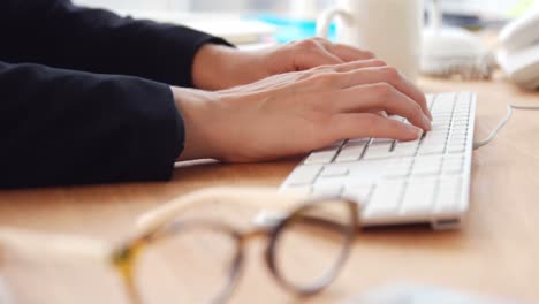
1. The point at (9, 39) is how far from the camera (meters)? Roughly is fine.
Around 1.12 meters.
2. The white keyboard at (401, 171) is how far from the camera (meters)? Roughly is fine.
Around 0.78 meters.
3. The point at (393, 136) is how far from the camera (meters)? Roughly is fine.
Around 0.88 meters.
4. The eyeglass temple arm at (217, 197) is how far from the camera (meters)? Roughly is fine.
Around 0.67 meters.
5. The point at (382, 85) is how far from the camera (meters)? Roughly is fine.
Around 0.89 meters.
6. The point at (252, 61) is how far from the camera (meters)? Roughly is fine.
Around 1.05 meters.
